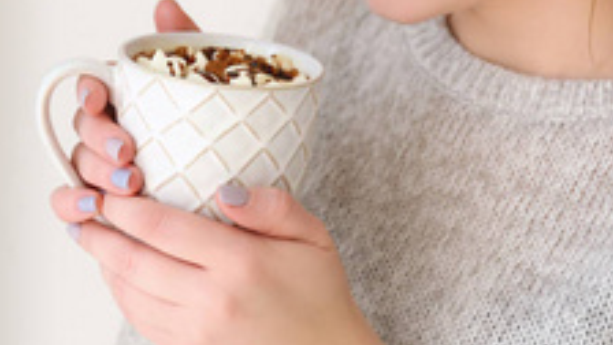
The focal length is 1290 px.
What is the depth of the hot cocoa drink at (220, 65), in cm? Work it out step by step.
Edge pixels: (133, 60), (306, 74)
Real span ≈ 10.8 cm
Span in pixels = sqrt((306 - 133)^2 + (74 - 60)^2) = 174 px
Distance from the camera = focal length * real span / span in pixels = 1290 * 10.8 / 174 = 80.1 cm
